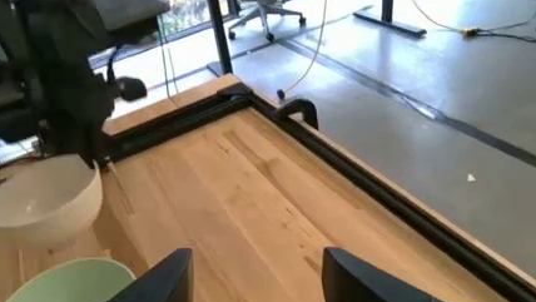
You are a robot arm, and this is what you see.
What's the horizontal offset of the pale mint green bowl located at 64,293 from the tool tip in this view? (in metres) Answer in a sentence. I need to move sideways to line up with the pale mint green bowl located at 64,293, and the move is 0.193 m to the left.
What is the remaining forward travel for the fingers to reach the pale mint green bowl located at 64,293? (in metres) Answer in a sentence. Counting only the direction the gripper points, the pale mint green bowl located at 64,293 is ahead of the jaw tips by 0.298 m.
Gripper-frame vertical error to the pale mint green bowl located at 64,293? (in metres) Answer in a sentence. The tool-frame vertical offset from the gripper line to the pale mint green bowl located at 64,293 comes out to 0.213 m down.
